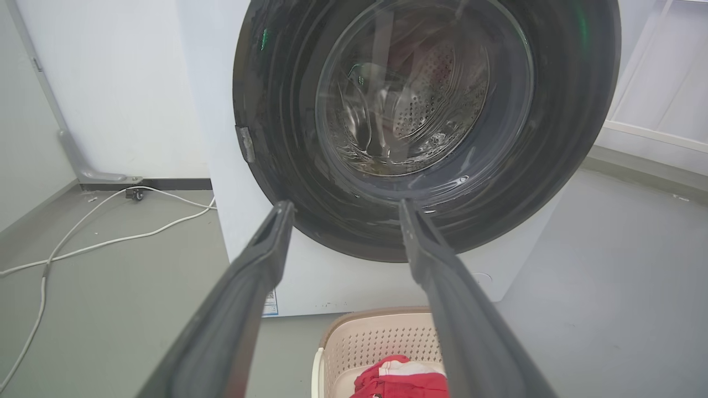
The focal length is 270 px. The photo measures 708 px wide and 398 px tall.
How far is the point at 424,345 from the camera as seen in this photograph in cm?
54.1

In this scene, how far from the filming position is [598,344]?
60.9cm

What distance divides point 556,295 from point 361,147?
71.9 cm

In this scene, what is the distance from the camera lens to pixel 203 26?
0.980 ft

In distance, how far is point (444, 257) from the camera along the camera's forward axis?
0.071 m

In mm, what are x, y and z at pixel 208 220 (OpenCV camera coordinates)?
(-507, 106, 952)

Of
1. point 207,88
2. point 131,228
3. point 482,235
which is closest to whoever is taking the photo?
point 207,88

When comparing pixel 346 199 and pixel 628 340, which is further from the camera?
pixel 628 340

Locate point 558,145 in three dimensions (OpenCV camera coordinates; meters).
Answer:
(0.308, -0.068, 0.395)

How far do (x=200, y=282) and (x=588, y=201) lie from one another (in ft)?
5.079

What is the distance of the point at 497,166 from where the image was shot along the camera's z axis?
43.5 centimetres

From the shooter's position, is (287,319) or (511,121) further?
(287,319)

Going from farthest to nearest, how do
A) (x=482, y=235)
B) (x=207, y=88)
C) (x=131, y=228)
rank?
(x=131, y=228) > (x=482, y=235) > (x=207, y=88)

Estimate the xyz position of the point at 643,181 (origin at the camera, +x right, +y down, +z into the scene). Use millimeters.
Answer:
(1566, -50, 1376)

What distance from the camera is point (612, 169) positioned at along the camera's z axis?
4.809 feet

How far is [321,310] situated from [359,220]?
0.942ft

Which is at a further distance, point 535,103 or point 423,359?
point 423,359

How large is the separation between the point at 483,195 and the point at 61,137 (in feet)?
4.409

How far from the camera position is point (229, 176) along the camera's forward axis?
404 mm

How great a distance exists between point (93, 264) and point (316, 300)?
2.279 feet

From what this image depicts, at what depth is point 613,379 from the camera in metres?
0.540

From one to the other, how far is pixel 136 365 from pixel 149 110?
0.805 metres

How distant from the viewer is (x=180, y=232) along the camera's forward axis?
2.941 feet
